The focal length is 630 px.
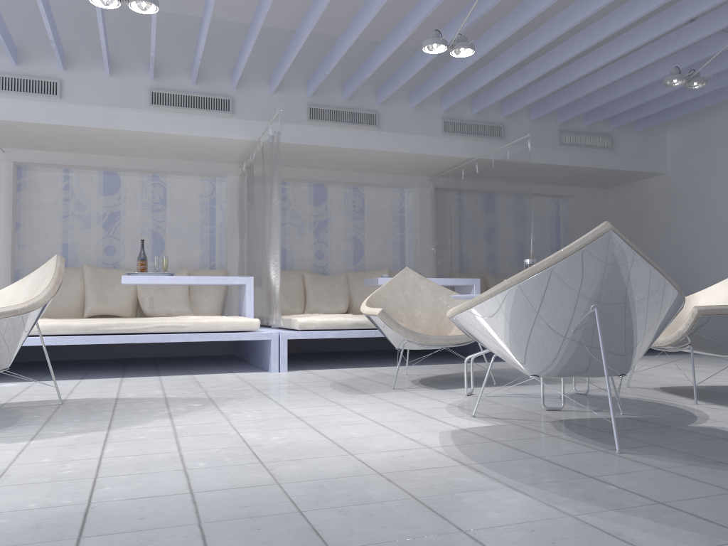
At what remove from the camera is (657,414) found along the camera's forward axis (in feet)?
8.97

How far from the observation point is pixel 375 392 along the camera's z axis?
11.5 ft

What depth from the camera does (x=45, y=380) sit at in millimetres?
4265

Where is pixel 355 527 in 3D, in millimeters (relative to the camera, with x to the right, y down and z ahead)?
(-18, 551, 1368)

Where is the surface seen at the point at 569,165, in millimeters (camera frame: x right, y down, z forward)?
(2234, -1173, 6867)

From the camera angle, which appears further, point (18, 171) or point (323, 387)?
point (18, 171)

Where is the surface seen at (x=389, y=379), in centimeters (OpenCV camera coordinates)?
(17, 70, 417)

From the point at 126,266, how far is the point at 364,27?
11.6ft

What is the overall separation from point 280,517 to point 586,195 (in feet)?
24.7

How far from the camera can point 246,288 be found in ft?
17.7

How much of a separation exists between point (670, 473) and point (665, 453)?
0.82 ft

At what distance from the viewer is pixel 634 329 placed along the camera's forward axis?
2281mm

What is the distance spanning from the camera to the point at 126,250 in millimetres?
6439

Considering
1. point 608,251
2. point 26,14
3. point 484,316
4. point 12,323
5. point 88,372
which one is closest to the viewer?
point 608,251

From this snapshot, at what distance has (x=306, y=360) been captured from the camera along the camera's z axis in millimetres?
5769

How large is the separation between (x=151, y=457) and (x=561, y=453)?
1.32 m

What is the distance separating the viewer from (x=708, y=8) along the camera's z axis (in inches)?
166

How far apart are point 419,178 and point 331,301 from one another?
1.85 m

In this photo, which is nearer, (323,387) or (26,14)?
(323,387)

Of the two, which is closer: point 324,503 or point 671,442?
point 324,503

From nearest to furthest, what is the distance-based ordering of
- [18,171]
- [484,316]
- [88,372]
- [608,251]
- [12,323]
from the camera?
[608,251] < [484,316] < [12,323] < [88,372] < [18,171]

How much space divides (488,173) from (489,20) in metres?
1.39

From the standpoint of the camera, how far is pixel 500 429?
2.45 meters
